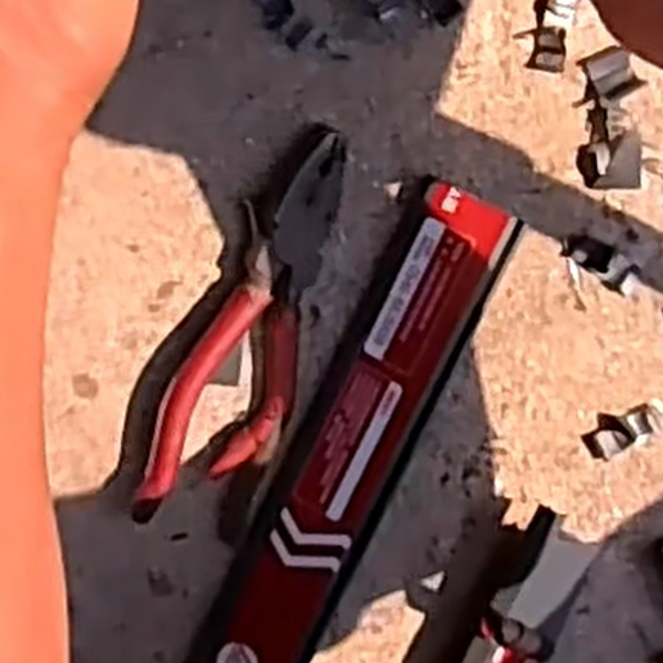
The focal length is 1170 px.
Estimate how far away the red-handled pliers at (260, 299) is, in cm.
54.2
